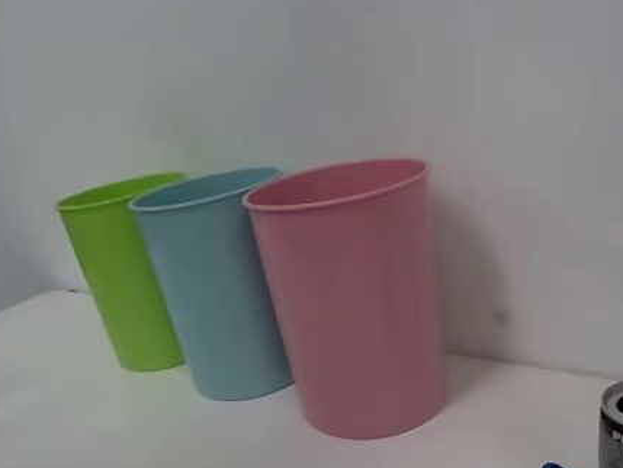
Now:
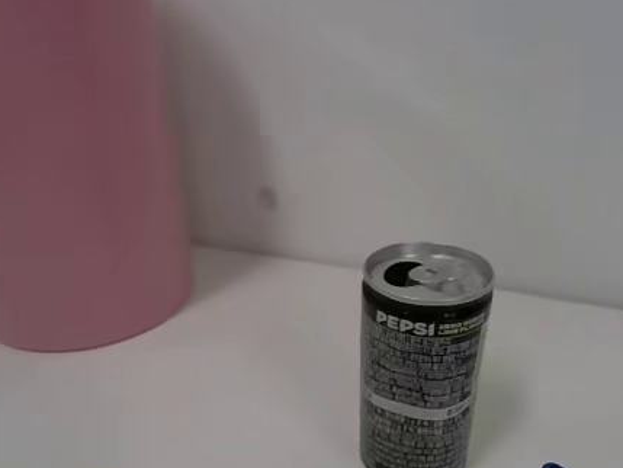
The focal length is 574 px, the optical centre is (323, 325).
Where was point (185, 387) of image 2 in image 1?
out of view
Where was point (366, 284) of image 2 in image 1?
[604, 411]
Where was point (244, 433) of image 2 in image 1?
out of view
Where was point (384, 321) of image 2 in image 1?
[618, 439]
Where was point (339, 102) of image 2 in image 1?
[562, 249]
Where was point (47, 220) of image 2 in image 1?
[362, 352]
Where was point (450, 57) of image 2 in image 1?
out of view
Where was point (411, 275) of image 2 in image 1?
out of view
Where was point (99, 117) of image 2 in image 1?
[399, 285]
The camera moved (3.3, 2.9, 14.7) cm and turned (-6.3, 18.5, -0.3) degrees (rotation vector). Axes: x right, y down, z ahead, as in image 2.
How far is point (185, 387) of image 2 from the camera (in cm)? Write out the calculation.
Same point in image 1: out of view, so can't triangulate
Depth ≈ 33.1 cm
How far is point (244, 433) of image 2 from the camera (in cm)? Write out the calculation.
Same point in image 1: out of view, so can't triangulate
Depth ≈ 29.8 cm
